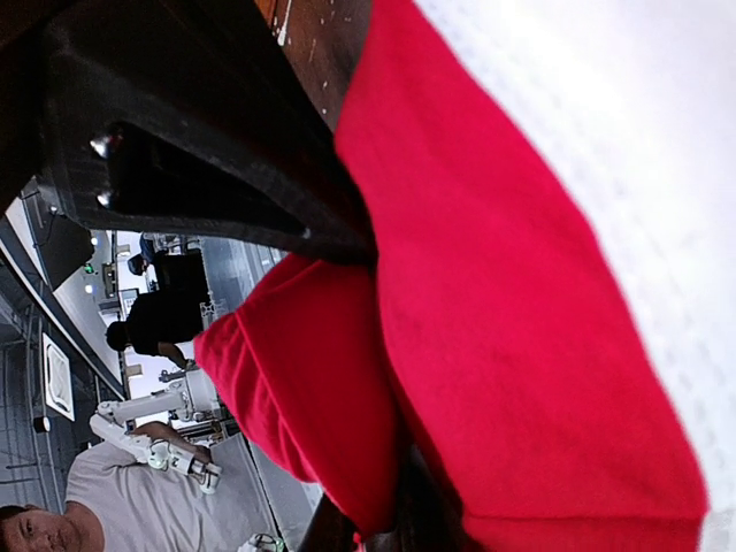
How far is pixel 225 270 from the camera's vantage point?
15.39 inches

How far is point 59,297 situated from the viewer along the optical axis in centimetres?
235.6

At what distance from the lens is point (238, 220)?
8.8 centimetres

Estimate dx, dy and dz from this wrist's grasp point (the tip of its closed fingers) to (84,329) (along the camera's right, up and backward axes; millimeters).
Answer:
(-2387, -408, -2509)

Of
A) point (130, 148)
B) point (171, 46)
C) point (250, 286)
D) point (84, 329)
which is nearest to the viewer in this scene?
point (171, 46)

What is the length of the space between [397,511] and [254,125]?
0.263 ft

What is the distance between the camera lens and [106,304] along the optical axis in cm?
262.2

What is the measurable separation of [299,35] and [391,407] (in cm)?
13.5

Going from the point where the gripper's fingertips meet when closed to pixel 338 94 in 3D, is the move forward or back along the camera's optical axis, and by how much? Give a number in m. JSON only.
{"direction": "forward", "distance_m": 0.018}

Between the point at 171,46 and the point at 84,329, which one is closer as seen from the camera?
the point at 171,46

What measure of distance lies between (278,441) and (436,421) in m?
0.03

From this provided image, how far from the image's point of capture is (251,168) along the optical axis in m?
0.07

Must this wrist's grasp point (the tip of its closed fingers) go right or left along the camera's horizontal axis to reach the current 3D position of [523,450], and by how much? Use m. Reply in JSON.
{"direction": "right", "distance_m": 0.022}

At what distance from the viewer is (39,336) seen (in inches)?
83.93

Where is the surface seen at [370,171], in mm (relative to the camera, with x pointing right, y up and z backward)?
(0, 19, -71)

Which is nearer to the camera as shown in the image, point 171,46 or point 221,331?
point 171,46

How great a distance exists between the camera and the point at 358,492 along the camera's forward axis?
0.220 ft

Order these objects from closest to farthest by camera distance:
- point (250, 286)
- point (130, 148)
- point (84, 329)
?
point (130, 148), point (250, 286), point (84, 329)

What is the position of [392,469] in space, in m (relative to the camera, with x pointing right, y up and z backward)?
(0.004, -0.040, -0.073)

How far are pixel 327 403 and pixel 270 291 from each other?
0.096 feet

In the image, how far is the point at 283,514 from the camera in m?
0.43

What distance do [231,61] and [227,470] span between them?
1025mm

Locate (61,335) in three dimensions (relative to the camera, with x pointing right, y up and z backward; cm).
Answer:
(-248.4, -49.2, -240.3)

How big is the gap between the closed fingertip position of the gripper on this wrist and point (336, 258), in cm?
5.9

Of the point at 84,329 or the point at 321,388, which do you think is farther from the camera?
the point at 84,329

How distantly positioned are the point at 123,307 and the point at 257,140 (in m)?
3.17

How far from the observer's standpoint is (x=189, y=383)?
0.84m
